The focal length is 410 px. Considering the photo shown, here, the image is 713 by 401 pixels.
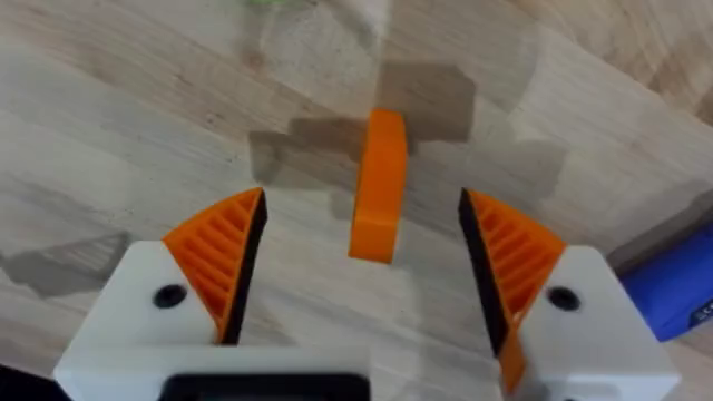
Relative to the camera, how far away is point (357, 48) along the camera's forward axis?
0.222 m

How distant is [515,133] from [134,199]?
0.249m

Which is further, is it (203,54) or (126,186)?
(126,186)

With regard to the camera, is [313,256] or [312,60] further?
[313,256]

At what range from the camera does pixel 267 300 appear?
12.24 inches

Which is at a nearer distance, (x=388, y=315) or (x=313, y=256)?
(x=313, y=256)

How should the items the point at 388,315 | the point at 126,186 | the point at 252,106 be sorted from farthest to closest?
the point at 388,315 > the point at 126,186 > the point at 252,106

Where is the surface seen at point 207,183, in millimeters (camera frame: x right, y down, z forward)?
(-100, -8, 265)

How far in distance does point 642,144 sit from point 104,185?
339 millimetres

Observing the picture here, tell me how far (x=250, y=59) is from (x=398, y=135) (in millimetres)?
96

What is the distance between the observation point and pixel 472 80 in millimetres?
229

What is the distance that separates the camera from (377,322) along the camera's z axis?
31.9cm

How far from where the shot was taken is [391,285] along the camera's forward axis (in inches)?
11.83

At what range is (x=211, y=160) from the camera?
0.257m

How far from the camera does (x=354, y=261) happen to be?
0.954ft

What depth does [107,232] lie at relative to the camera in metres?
0.286

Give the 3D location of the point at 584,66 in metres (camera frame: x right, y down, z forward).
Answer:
(0.122, -0.071, 0.223)

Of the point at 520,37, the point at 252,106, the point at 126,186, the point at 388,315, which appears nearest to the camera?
the point at 520,37

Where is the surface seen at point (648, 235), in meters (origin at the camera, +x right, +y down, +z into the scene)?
(0.193, 0.027, 0.273)

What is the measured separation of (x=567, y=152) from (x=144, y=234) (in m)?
0.285

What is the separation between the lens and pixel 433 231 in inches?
10.90

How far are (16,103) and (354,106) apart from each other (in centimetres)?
20.3

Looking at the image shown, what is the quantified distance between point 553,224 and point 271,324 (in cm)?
22.2
